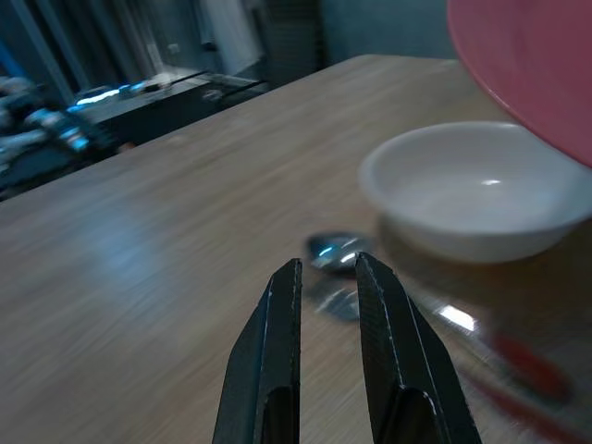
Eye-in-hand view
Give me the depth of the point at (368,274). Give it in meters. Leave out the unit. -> 0.096
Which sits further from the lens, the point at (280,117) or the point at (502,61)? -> point at (280,117)
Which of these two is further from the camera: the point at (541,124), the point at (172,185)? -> point at (172,185)
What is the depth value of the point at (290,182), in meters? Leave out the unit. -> 0.411
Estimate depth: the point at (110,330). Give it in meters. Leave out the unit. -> 0.273
